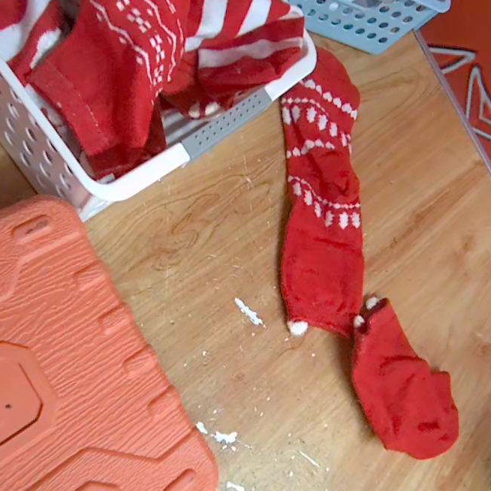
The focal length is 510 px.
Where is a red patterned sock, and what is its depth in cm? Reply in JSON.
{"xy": [323, 265], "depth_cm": 42.3}
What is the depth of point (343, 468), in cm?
40.2
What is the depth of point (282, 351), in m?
0.396
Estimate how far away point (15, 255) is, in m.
0.261
